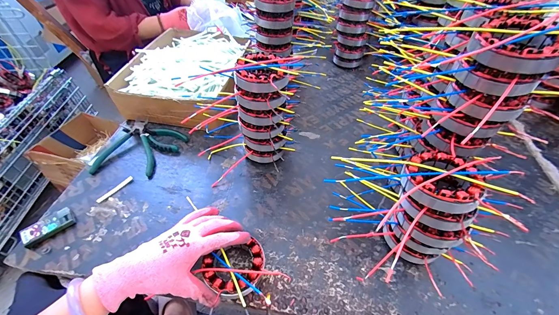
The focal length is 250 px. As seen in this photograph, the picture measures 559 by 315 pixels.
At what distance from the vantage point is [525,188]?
1.579 ft

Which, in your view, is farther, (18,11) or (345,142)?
(18,11)

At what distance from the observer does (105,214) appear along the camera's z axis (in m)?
0.431

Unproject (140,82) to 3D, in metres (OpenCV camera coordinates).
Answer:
(-0.309, -0.167, 0.562)

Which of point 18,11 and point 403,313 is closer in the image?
point 403,313

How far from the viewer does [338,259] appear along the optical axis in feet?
1.285

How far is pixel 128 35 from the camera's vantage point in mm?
817

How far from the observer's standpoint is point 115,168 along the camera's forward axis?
49.6 centimetres

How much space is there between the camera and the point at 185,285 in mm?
315

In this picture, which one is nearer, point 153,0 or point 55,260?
point 55,260

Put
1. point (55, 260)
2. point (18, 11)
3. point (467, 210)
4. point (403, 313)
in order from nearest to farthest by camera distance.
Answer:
point (467, 210) → point (403, 313) → point (55, 260) → point (18, 11)

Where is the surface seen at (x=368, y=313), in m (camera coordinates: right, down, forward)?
(0.120, 0.211, 0.342)

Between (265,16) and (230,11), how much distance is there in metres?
0.185

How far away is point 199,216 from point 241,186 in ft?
0.390

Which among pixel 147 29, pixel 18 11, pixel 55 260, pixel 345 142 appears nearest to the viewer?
pixel 55 260

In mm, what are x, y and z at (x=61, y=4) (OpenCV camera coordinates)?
(-664, -466, 772)

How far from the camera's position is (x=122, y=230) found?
0.414 meters

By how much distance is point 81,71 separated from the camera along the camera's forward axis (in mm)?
1681

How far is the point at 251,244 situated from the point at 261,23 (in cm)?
47.9

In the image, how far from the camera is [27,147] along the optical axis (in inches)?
36.57

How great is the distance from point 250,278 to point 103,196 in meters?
0.311

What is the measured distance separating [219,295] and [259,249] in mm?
78

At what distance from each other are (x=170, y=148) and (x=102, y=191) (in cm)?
14.1
